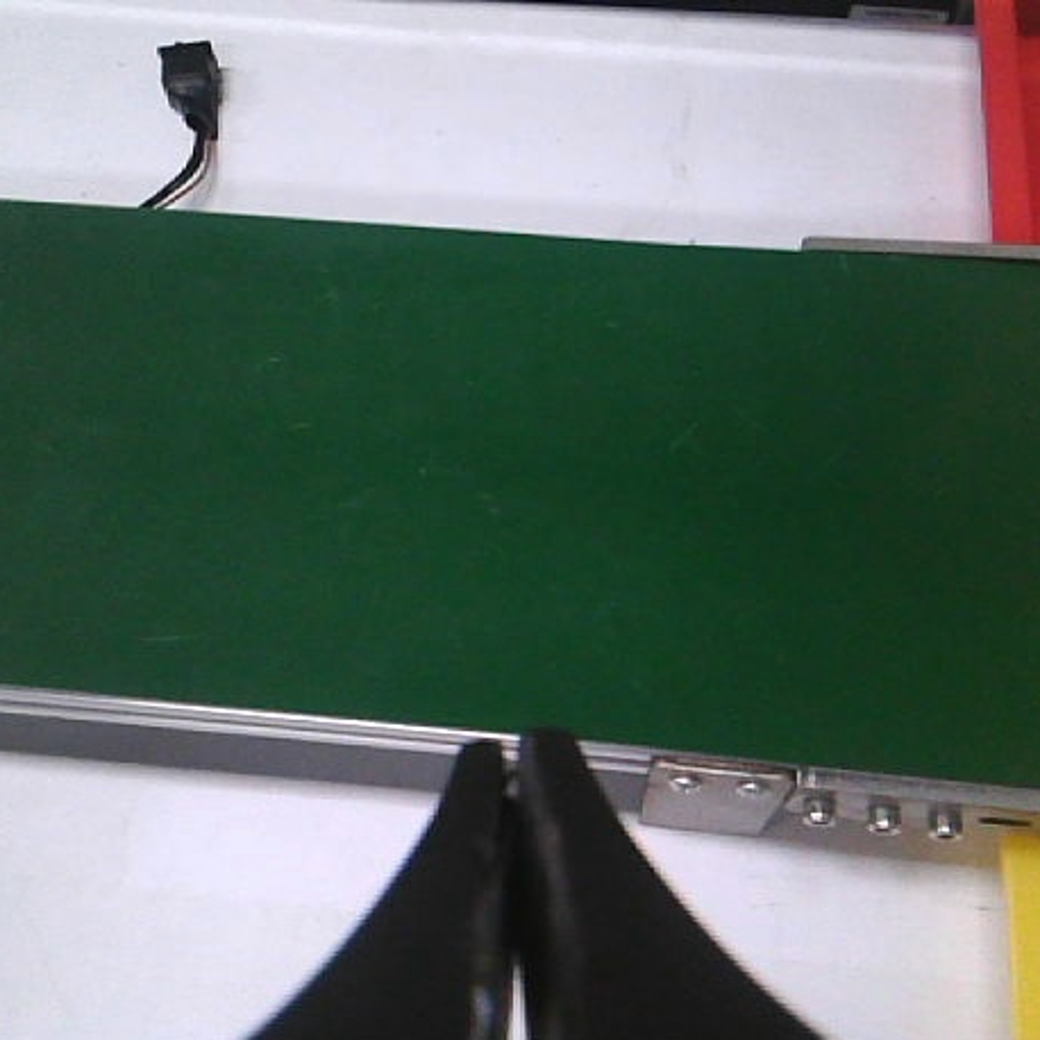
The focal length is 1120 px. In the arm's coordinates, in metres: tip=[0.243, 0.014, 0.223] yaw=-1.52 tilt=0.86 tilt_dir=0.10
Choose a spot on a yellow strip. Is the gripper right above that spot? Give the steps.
Yellow strip: at (1027, 857)
Where the gripper would land: (580, 981)
Gap right in the image ≈ 0.114 m
Gap up in the image ≈ 0.031 m
Image right, in the arm's axes = (cos(yaw), sin(yaw)) = (cos(-1.52), sin(-1.52)) = (0.051, -0.999)
Image up, in the arm's axes = (-sin(yaw), cos(yaw)) = (0.999, 0.051)
Move = gap right × image right + gap up × image up = 0.114 × (0.051, -0.999) + 0.031 × (0.999, 0.051) = (0.037, -0.112) m
Target = tip + move = (0.243, 0.014) + (0.037, -0.112) = (0.280, -0.098) m
Length of the move = √(0.037² + (-0.112)²) = 0.118 m
Lined up (within 0.02 m)? 0.118 ≥ 0.02, so no
